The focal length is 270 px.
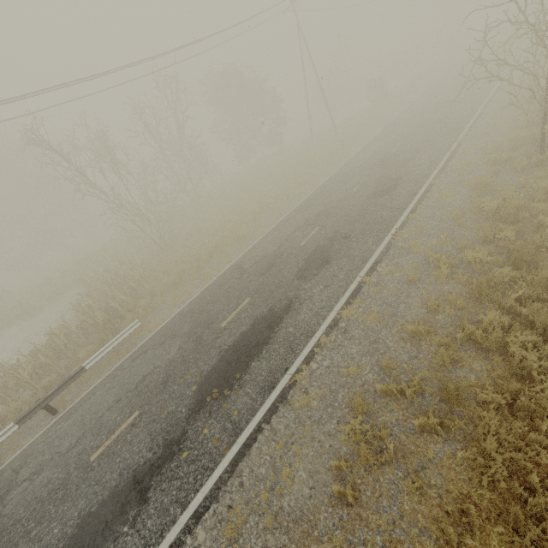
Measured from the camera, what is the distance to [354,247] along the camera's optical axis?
415 inches

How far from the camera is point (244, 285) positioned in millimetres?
11633

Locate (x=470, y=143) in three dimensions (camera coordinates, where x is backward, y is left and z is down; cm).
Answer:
(-1416, -1016, -675)

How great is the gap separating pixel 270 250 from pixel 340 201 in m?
4.69

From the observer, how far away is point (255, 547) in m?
4.76

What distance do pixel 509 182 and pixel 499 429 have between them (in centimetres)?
960

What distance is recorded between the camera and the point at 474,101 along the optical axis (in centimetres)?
1875

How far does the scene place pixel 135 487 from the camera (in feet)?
20.8

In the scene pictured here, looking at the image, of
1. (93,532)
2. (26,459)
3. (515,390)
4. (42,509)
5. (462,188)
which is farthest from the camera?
(462,188)

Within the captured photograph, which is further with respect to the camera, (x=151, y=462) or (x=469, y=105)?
(x=469, y=105)

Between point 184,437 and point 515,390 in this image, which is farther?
point 184,437

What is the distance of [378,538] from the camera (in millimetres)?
4242

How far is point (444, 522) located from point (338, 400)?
254 centimetres

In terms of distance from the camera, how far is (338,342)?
7.52 meters

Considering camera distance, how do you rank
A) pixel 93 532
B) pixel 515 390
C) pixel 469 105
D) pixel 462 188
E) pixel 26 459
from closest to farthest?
pixel 515 390, pixel 93 532, pixel 26 459, pixel 462 188, pixel 469 105

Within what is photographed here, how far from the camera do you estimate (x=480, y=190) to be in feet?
33.4

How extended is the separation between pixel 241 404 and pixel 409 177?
41.8 ft

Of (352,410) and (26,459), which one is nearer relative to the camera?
(352,410)

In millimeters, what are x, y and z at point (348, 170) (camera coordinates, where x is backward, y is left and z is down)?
(-18125, -4899, -6825)

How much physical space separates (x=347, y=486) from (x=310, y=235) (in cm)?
970

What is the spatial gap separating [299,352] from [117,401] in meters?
6.36
